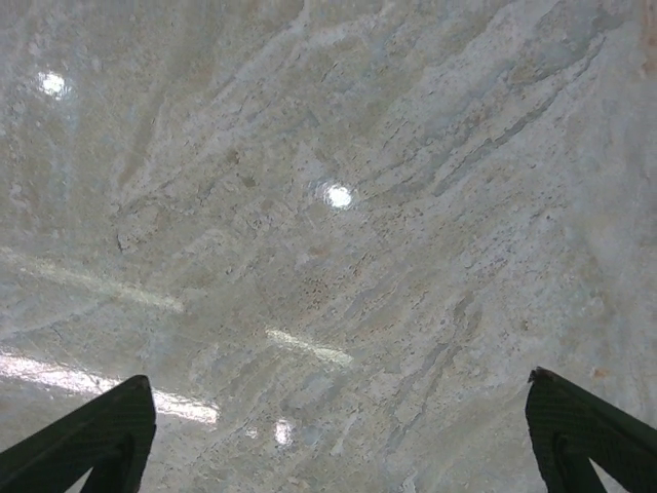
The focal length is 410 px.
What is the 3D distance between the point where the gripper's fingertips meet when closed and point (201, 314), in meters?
0.119

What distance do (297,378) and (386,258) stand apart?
3.03 inches

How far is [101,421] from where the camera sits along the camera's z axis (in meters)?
0.074

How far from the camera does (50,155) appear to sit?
174 millimetres

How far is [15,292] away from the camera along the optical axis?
17.7 centimetres

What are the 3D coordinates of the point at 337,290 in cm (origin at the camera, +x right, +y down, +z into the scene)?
(0.2, 2.2, 20.7)

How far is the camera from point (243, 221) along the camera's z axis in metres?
0.194

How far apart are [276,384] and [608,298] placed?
0.202m

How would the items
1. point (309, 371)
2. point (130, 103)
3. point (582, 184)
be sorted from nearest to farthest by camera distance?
point (130, 103)
point (309, 371)
point (582, 184)

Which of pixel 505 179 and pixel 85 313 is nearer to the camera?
pixel 85 313

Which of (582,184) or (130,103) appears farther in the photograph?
(582,184)

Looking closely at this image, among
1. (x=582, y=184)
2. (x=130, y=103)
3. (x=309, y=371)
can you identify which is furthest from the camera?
(x=582, y=184)

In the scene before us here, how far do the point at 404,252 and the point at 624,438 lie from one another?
15.1cm

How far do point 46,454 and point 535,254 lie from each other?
0.232 m

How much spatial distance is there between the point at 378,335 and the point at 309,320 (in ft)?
0.125

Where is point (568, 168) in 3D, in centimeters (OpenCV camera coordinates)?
(13.3, -4.5, 22.6)

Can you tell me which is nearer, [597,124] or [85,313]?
[85,313]

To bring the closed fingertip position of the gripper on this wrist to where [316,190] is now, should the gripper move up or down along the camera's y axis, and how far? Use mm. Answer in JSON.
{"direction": "up", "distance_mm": 63}

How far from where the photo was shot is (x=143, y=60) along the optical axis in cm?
17.7

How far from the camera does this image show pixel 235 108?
0.614 ft

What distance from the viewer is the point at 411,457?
0.226 m

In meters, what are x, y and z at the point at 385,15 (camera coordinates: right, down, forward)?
(0.026, -0.114, 0.197)

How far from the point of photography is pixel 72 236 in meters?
0.179

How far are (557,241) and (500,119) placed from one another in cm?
7.8

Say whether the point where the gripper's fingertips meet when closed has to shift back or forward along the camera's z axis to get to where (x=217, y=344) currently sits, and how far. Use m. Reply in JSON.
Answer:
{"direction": "forward", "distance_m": 0.102}

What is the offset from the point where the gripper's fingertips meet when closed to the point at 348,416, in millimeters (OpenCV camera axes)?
(6, 55, 120)

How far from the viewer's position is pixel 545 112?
22.0cm
